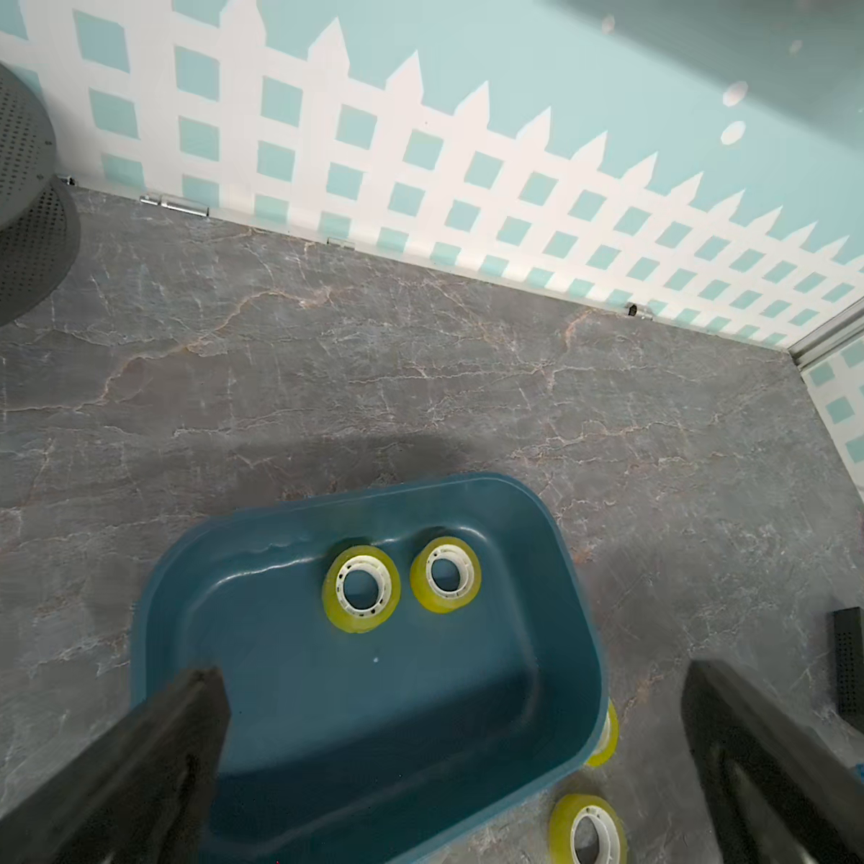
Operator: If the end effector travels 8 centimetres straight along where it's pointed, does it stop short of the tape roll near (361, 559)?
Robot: Yes.
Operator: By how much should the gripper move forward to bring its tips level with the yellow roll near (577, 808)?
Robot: 10.4 centimetres.
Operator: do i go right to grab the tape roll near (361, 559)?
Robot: No.
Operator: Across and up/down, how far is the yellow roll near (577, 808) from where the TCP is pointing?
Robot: Right: 8.2 centimetres, down: 25.1 centimetres.
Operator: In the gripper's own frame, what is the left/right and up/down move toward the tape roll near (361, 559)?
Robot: Left: 5.5 centimetres, down: 13.1 centimetres.
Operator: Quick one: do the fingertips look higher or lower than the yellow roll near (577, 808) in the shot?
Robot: Higher.
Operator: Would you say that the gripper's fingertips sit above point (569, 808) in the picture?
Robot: Yes.
